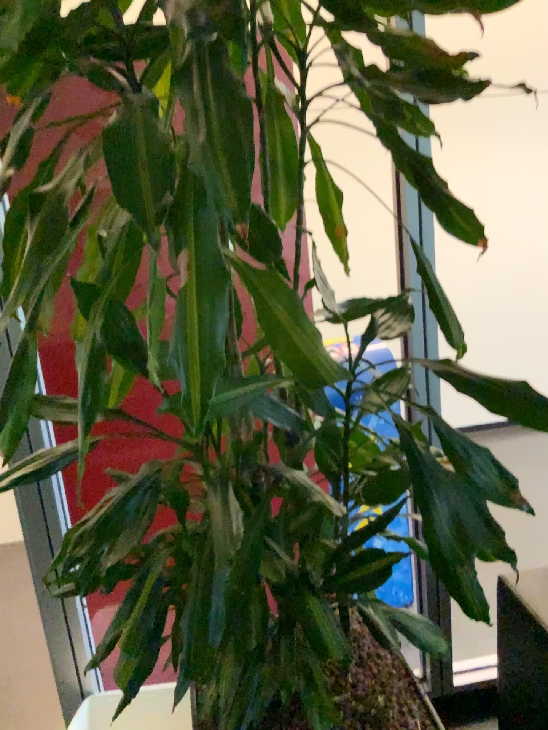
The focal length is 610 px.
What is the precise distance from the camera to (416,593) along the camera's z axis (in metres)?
1.72

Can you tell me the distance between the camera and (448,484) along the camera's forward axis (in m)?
0.74

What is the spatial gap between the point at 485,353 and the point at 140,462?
11.0 feet

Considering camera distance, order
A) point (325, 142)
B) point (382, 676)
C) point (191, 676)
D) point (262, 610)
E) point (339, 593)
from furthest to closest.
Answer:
point (325, 142)
point (382, 676)
point (339, 593)
point (262, 610)
point (191, 676)

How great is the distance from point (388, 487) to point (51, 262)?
615mm

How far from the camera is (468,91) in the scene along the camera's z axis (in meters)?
0.65

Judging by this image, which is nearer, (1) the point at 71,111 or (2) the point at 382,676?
(2) the point at 382,676

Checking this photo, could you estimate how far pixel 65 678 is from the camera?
1.87 meters

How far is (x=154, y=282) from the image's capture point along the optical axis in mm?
763

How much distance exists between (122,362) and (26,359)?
1.35 ft

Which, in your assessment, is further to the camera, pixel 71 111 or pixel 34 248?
pixel 71 111

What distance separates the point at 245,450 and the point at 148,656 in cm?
30

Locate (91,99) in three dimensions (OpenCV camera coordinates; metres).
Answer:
(-0.45, -0.64, 1.53)

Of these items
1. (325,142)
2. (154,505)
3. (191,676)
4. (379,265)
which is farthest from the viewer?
(379,265)

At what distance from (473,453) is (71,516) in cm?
111

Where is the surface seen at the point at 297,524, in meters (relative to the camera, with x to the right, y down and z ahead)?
(0.04, 0.27, 0.98)

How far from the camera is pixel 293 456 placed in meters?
1.07

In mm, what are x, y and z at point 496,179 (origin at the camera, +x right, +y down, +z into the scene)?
(1427, -1131, 3893)

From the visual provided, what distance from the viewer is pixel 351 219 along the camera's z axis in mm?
3850

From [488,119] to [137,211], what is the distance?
3.76 metres

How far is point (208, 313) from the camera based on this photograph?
1.63ft

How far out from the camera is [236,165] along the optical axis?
0.54 meters

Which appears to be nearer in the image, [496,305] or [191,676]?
[191,676]
